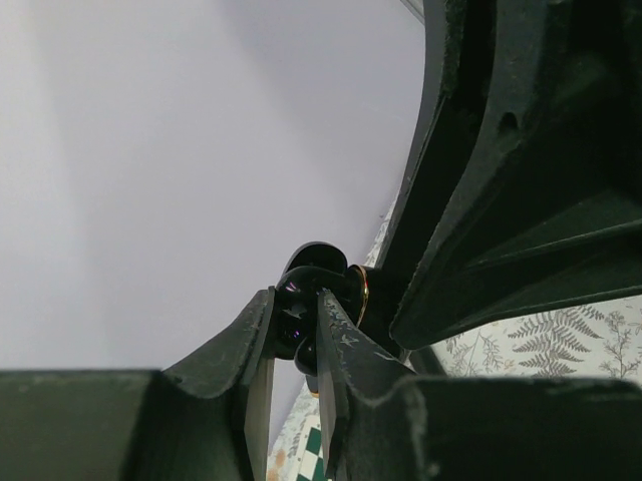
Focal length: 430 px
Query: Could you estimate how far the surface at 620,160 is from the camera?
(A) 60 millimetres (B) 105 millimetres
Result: (B)
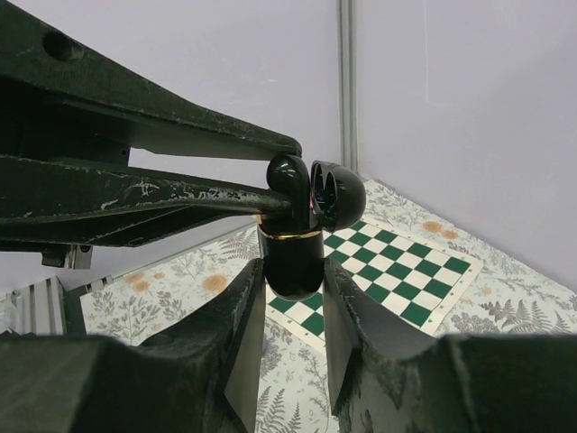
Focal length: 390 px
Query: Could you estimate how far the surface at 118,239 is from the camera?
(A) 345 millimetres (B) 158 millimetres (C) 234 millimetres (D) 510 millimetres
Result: (B)
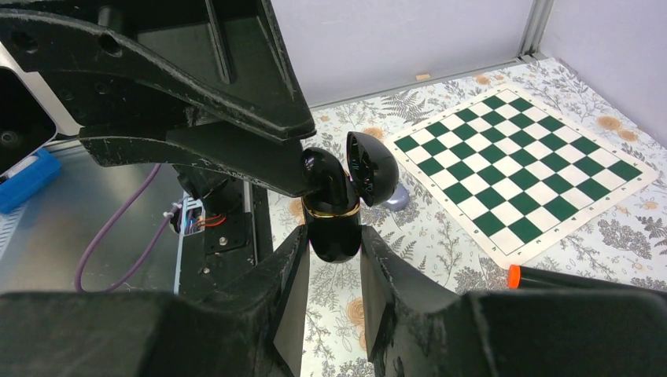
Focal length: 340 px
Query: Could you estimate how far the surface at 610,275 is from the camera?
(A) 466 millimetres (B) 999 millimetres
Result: (A)
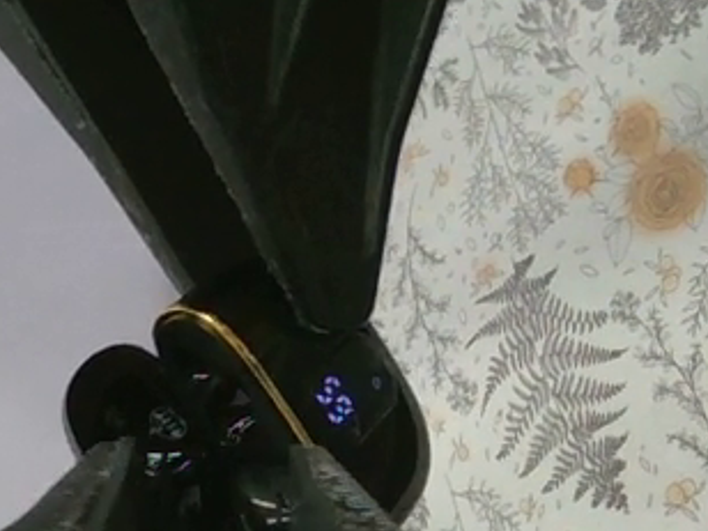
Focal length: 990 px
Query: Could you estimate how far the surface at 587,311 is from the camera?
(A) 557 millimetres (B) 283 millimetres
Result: (A)
